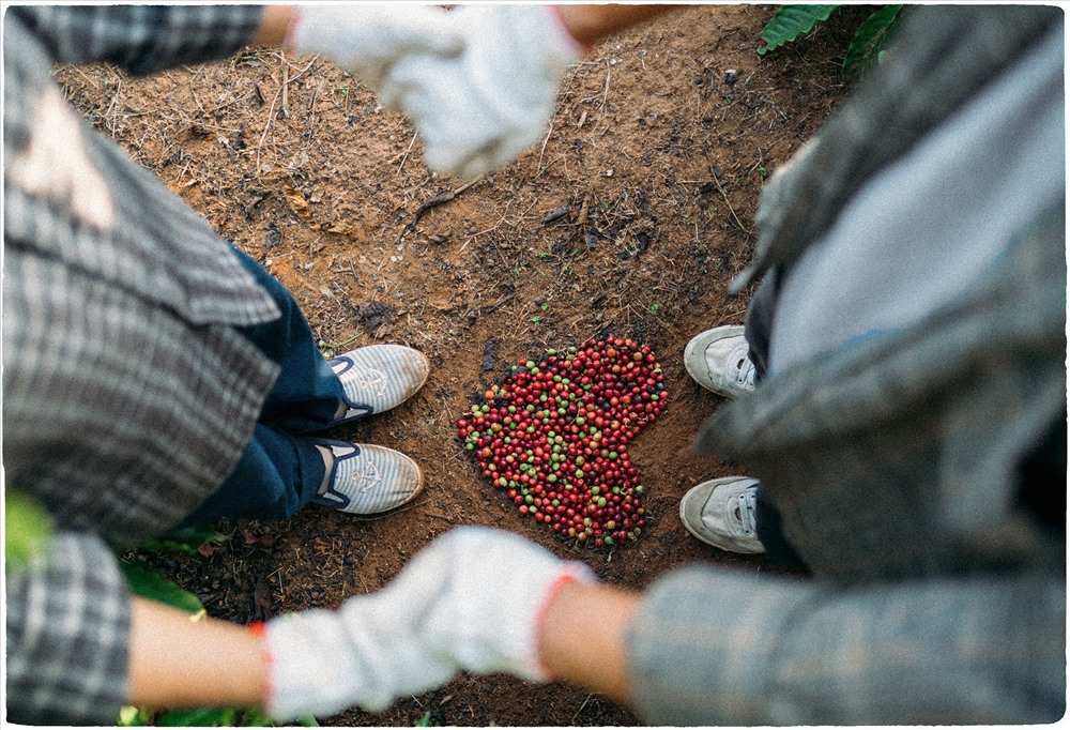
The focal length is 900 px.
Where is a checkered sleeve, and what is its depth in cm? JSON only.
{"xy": [67, 636], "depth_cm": 76.8}
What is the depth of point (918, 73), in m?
0.733
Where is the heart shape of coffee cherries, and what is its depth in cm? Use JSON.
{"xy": [570, 436], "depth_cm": 165.0}
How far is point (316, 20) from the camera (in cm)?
94.3
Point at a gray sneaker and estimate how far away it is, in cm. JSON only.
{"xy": [368, 477], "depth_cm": 156.7}
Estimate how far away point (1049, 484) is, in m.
0.649
